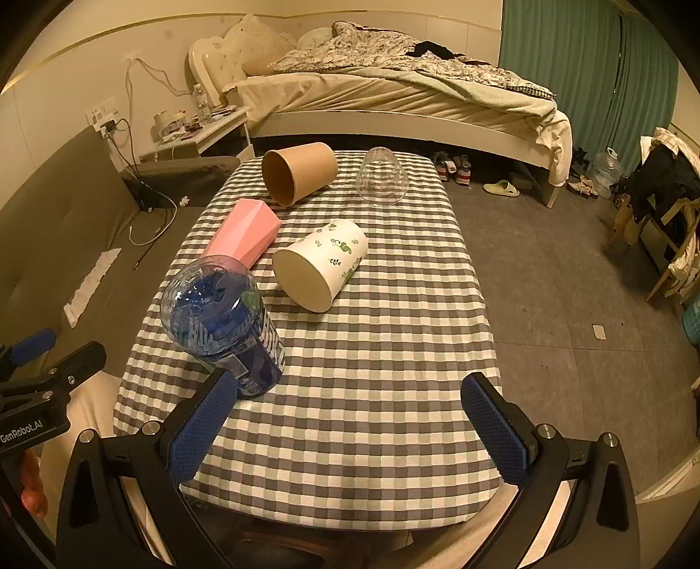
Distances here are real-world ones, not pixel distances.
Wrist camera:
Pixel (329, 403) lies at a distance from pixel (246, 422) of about 7 centimetres.
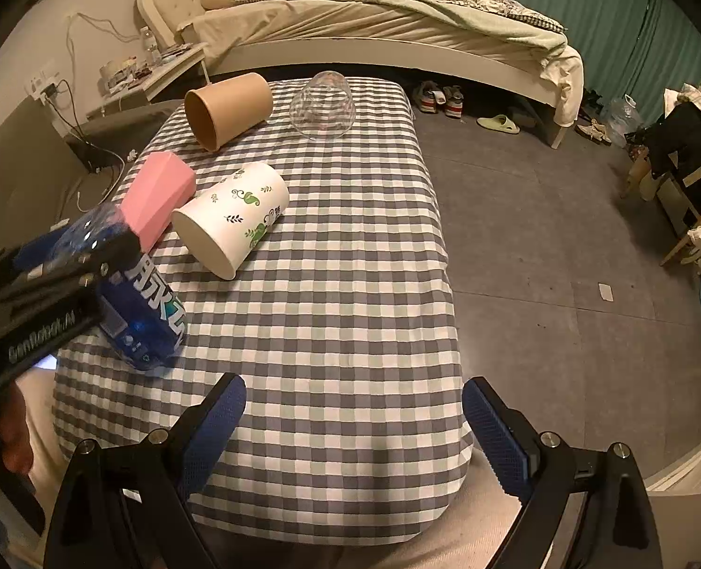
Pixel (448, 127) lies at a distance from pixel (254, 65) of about 97 centimetres.
